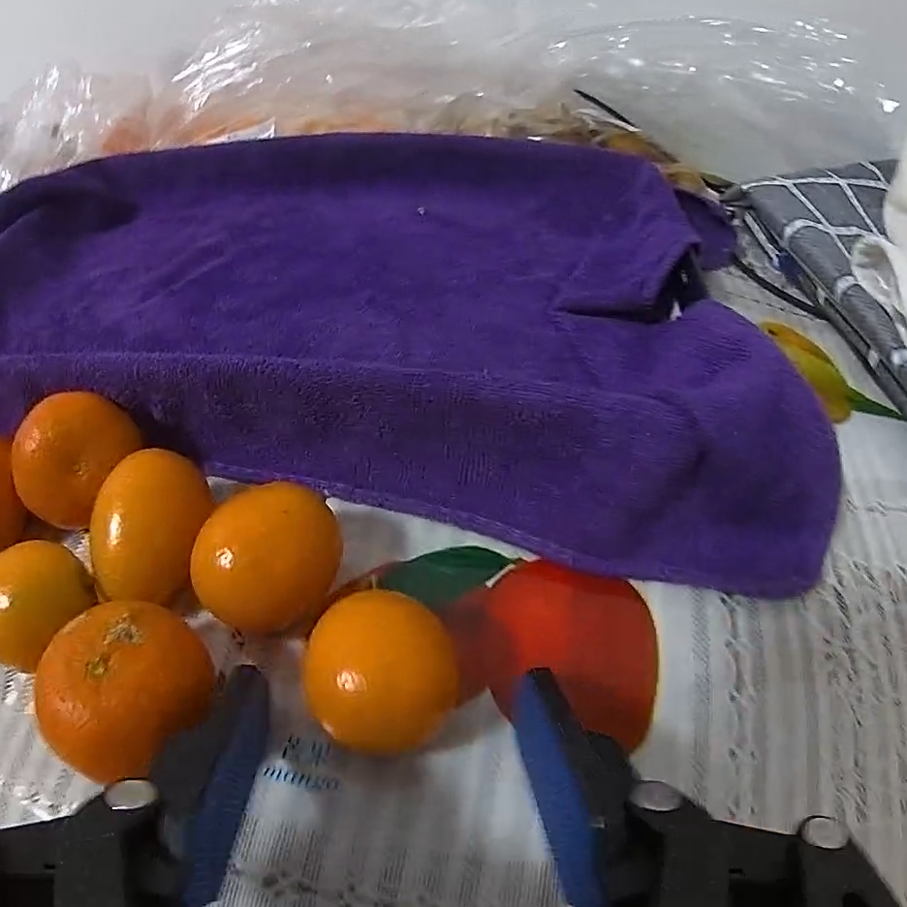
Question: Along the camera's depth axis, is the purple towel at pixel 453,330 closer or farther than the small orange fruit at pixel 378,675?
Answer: farther

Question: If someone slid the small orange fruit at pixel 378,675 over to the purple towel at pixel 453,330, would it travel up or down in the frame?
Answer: up

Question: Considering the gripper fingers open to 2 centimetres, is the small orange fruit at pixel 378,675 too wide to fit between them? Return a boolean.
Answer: true

